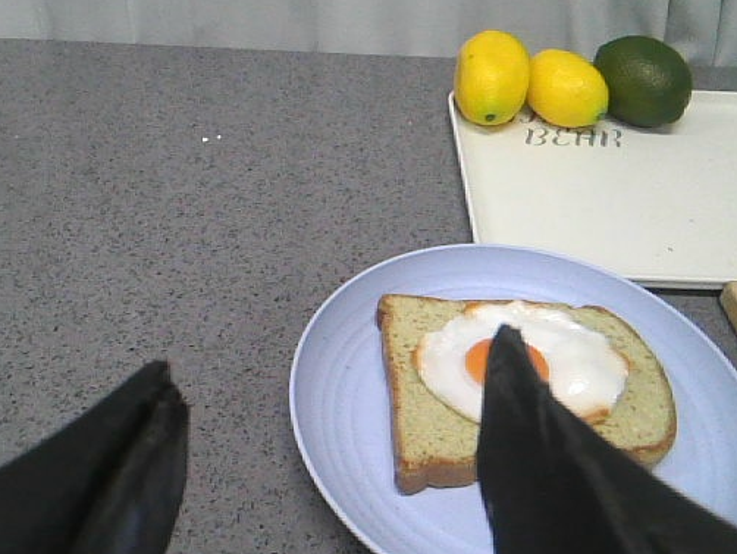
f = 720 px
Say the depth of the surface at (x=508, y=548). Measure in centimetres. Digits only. 10.7
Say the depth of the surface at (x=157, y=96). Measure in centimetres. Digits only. 63.2
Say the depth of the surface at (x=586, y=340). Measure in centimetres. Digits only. 38.0
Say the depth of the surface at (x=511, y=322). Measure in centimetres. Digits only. 38.9
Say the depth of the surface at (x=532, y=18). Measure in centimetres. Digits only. 70.0
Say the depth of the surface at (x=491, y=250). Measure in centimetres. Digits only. 44.2
